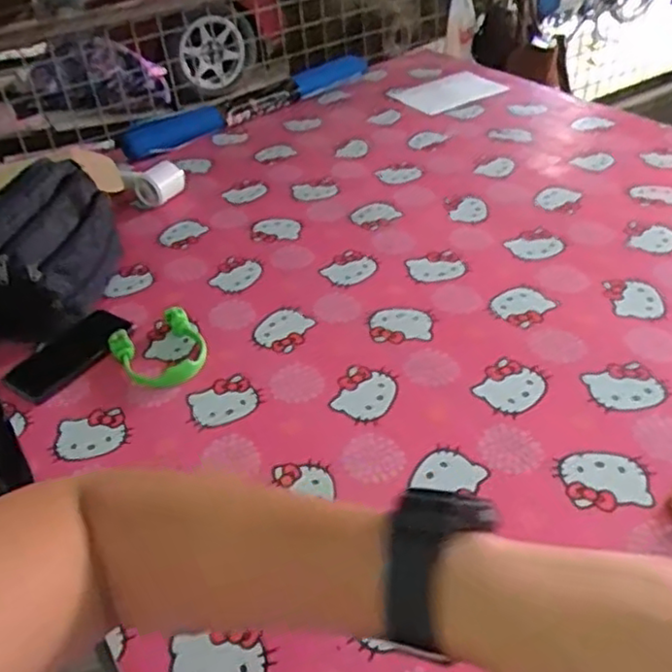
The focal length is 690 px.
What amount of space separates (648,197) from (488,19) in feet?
3.053

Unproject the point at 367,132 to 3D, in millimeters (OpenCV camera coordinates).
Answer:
(62, -399, 1347)

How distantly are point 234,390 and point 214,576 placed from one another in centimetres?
50.8

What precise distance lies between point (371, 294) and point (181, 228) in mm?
363

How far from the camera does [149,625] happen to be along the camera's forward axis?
31.8cm

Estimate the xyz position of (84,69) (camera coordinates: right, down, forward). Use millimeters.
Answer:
(-568, -601, 1544)

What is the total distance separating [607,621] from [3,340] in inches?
32.87

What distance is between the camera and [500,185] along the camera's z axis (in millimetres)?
1165

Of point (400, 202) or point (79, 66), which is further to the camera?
point (79, 66)

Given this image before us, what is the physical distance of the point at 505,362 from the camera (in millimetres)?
809

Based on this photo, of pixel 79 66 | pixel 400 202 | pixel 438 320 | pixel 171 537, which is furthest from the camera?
pixel 79 66

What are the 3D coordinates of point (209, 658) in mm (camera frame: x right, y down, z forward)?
(-105, 268, 569)

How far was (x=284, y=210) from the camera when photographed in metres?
1.125

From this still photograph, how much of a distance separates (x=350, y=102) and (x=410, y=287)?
2.377 feet

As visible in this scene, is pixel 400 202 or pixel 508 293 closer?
pixel 508 293

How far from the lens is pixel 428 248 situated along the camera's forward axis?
3.327 feet

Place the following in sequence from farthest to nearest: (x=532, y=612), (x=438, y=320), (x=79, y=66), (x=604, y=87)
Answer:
(x=604, y=87) > (x=79, y=66) > (x=438, y=320) > (x=532, y=612)

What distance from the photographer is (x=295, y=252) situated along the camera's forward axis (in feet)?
3.422

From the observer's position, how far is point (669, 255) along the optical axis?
967 mm

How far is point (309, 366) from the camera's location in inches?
32.99

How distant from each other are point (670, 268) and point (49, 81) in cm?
129.0

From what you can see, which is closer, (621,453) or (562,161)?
(621,453)

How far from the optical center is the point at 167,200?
116.7 cm
